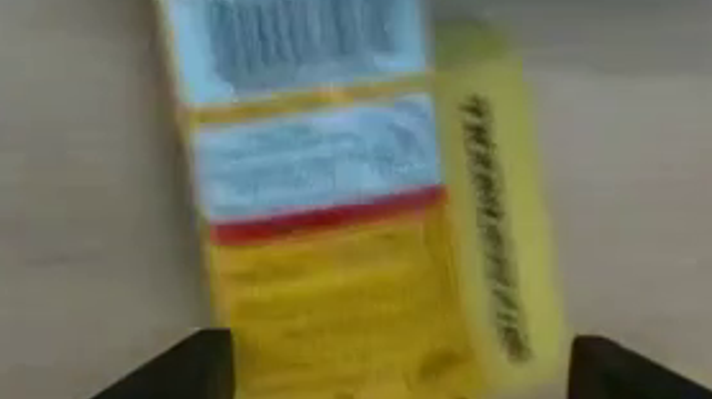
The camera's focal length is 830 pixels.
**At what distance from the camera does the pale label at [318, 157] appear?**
11.0 centimeters or so.

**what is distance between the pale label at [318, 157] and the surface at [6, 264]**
approx 4.6 centimeters

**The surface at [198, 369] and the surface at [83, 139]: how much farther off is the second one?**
The surface at [83, 139] sits 2.5 centimeters further back.

